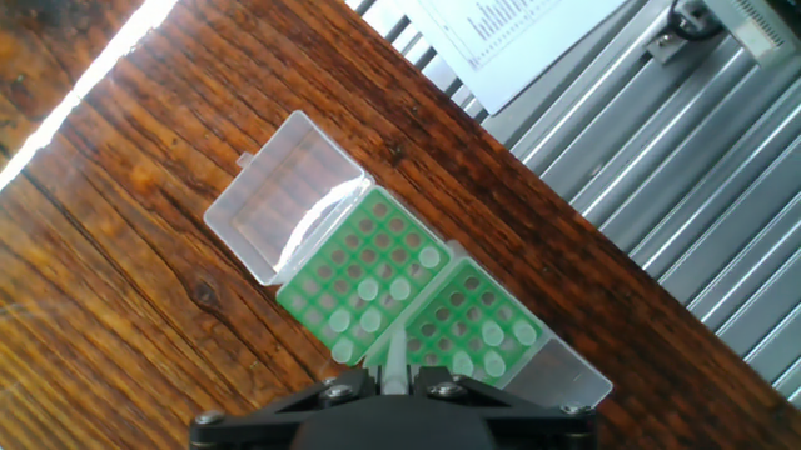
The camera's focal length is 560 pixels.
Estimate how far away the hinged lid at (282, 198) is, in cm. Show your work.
True size ~ 13.0 cm
Edges: (233, 250), (335, 143)
Size in the image = sqrt((335 - 233)**2 + (250 - 143)**2) = 148 px
Depth = focal length * true size / size in the image = 560 * 13.0 / 148 = 49.2 cm
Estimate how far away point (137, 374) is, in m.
0.591
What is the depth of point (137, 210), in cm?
57.7
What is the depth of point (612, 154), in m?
0.551
